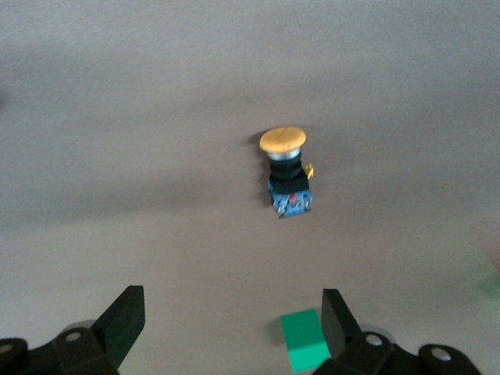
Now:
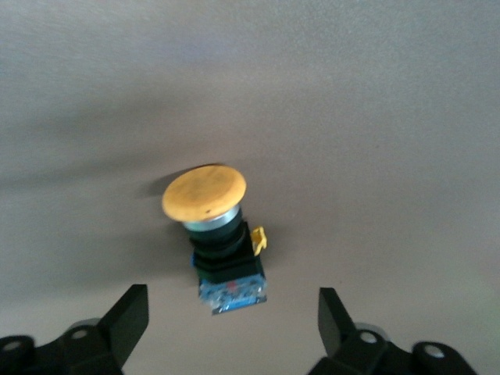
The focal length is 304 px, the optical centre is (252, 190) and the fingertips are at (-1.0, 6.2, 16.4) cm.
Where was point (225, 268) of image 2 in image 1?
[289, 184]
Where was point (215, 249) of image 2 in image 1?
[285, 172]
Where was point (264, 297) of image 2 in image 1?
[309, 209]
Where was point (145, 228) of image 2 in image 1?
[239, 167]
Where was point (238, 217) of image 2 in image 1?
[299, 156]
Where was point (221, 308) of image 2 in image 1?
[284, 214]
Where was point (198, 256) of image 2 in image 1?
[273, 178]
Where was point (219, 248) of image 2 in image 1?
[287, 172]
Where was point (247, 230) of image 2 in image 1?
[301, 166]
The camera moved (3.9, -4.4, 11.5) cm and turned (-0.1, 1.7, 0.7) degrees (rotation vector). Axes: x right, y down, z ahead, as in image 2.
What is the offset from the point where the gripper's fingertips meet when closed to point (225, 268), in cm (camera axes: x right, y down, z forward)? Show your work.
Same point in image 1: (289, 184)
Lens distortion: small
With the camera's turn undone = (289, 184) rotated by (0.1, -1.7, -0.7) degrees = (280, 183)
Disparity in y = 183 - 268 = -85 px
Pixels from centre = 183 - 190 = -7 px
Depth = (focal length * move down - pixels from centre * move ahead) / disparity = (304 * (-4.4) - (-7) * 11.5) / (-85) = (-1337.6 - (-80.5)) / (-85) = -1257.1 / (-85) = 14.8 cm
Right of the camera = (x - centre x) * depth / focal length = (225 - 252) * 14.8 / 304 = -1.3 cm
Down from the camera = (y - centre y) * depth / focal length = (268 - 190) * 14.8 / 304 = 3.8 cm
Offset = (right, down, depth) - fingertips = (-1.3, 3.8, 14.8) - (-1.0, 6.2, 16.4) = (-0.3, -2.4, -1.6) cm
Would closing now pinch that exact spot? no
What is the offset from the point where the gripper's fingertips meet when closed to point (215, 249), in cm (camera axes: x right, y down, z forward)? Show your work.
Same point in image 1: (285, 172)
Lens distortion: small
With the camera's turn undone = (285, 172) rotated by (0.1, -1.7, -0.7) degrees = (276, 171)
Disparity in y = 171 - 249 = -78 px
Pixels from centre = 171 - 190 = -19 px
Depth = (focal length * move down - pixels from centre * move ahead) / disparity = (304 * (-4.4) - (-19) * 11.5) / (-78) = (-1337.6 - (-218.5)) / (-78) = -1119.1 / (-78) = 14.3 cm
Right of the camera = (x - centre x) * depth / focal length = (215 - 252) * 14.3 / 304 = -1.7 cm
Down from the camera = (y - centre y) * depth / focal length = (249 - 190) * 14.3 / 304 = 2.8 cm
Offset = (right, down, depth) - fingertips = (-1.7, 2.8, 14.3) - (-1.0, 6.2, 16.4) = (-0.7, -3.4, -2.1) cm
Would closing now pinch that exact spot? no
